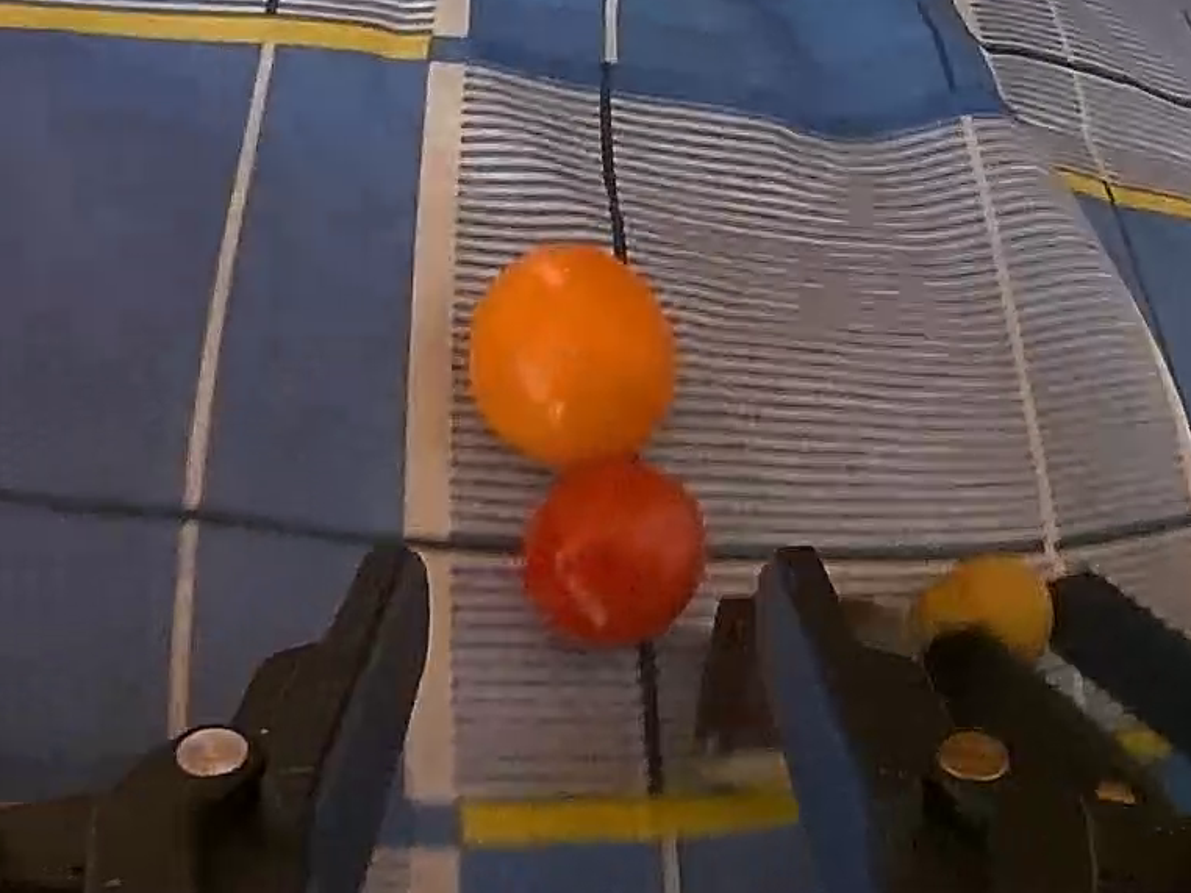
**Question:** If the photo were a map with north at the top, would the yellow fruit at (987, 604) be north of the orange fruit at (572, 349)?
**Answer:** no

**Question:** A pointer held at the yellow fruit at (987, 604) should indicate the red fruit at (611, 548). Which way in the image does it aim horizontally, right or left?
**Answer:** left

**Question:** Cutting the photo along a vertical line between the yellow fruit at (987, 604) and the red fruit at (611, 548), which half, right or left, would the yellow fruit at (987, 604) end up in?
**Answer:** right

